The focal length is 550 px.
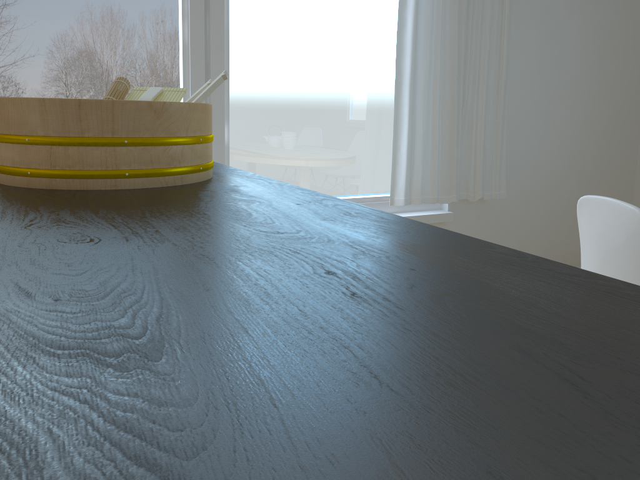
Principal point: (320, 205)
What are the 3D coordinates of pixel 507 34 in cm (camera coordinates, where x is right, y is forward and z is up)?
(102, 302, 93)

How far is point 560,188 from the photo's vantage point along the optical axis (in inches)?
140

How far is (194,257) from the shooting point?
18.8 inches

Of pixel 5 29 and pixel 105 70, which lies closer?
pixel 5 29

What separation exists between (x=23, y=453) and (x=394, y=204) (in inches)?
106

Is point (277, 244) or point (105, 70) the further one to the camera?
point (105, 70)

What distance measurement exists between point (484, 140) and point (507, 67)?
43 centimetres

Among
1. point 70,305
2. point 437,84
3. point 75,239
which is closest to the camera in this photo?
point 70,305

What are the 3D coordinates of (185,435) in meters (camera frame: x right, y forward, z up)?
(-0.05, 0.22, -0.09)

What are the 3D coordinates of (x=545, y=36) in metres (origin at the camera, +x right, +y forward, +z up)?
(1.33, 3.27, 1.00)

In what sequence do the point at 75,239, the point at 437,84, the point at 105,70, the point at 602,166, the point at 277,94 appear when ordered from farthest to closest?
the point at 602,166
the point at 437,84
the point at 277,94
the point at 105,70
the point at 75,239

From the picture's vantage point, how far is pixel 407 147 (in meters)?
2.80

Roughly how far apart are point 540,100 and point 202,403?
3.46 metres

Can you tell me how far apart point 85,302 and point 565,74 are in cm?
357

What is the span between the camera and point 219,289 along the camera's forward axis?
1.30ft

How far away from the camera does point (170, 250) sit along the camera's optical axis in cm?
50

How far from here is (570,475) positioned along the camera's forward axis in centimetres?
20

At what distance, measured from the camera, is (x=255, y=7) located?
2.51 metres

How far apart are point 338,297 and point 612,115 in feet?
12.7

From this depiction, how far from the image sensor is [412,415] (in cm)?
24

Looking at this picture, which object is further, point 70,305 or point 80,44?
point 80,44

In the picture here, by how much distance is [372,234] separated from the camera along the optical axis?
1.93 ft

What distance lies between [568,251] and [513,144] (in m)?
0.93
